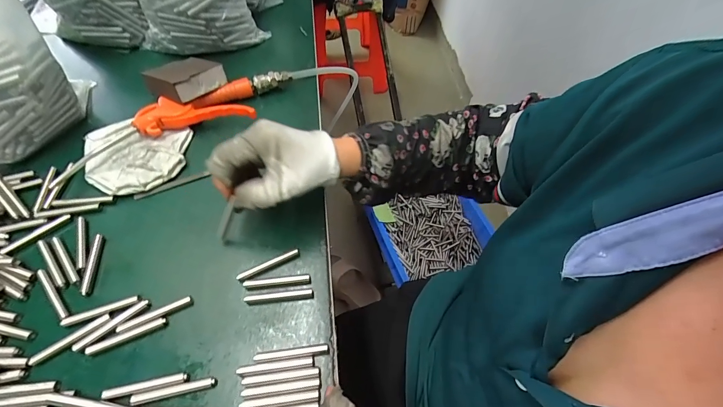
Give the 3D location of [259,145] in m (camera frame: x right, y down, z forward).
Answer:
(-0.083, -0.047, 0.272)

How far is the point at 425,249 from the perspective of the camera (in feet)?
3.355

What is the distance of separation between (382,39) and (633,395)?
4.179 feet

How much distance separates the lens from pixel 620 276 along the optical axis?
175 mm

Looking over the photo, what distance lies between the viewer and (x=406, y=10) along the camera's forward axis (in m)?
2.096

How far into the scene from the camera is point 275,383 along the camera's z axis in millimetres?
256

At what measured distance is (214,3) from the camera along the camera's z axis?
1.441 feet

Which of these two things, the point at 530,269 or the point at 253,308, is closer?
the point at 530,269

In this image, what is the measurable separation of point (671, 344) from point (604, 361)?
0.118 feet

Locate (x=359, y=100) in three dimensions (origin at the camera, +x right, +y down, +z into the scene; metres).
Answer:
(-0.009, -0.370, 1.208)

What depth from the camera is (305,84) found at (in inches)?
18.43

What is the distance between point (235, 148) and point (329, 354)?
18.2 cm

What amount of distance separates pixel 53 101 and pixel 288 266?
320mm

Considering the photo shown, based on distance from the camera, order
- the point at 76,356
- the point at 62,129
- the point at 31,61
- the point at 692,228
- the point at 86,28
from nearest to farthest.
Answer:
the point at 692,228 → the point at 76,356 → the point at 31,61 → the point at 62,129 → the point at 86,28

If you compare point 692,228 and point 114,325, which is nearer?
point 692,228

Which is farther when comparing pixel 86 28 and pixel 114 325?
pixel 86 28

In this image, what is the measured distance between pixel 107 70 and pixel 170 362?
1.586 ft

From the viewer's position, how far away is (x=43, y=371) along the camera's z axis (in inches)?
10.11

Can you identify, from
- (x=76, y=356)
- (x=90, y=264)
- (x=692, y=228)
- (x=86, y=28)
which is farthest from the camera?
(x=86, y=28)

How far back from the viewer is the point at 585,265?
18.3cm

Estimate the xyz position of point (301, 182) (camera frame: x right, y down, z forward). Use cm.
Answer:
(-5.1, -1.7, 28.5)

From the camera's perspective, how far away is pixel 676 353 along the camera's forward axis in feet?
0.510

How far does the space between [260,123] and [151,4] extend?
29.8 cm
